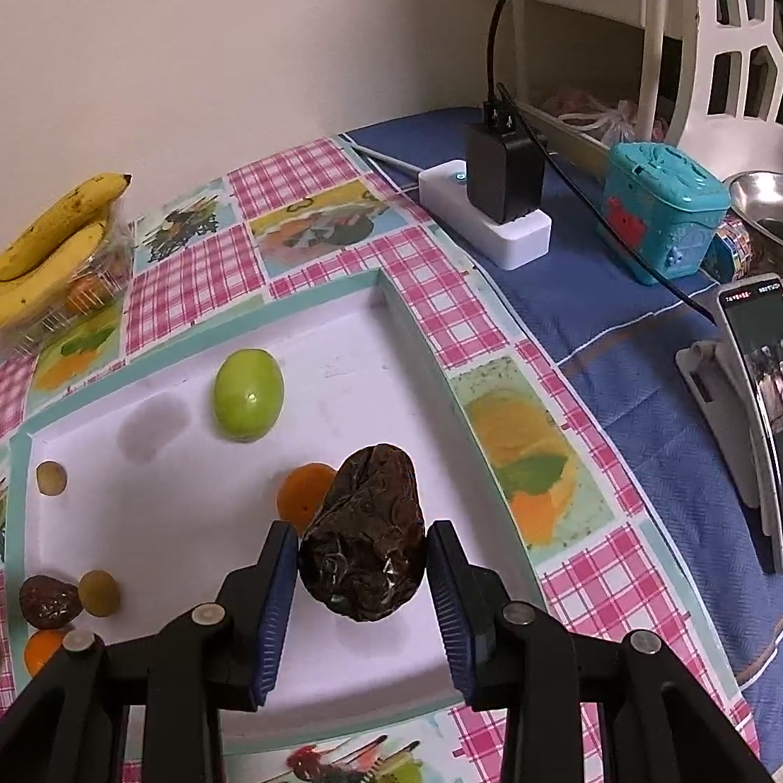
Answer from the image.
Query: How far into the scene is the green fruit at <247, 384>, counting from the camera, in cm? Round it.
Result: Approximately 22 centimetres.
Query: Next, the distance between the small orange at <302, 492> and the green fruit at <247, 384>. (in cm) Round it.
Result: Approximately 7 centimetres.
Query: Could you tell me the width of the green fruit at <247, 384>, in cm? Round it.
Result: Approximately 4 centimetres.
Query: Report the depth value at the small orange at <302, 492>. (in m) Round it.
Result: Approximately 0.19 metres.
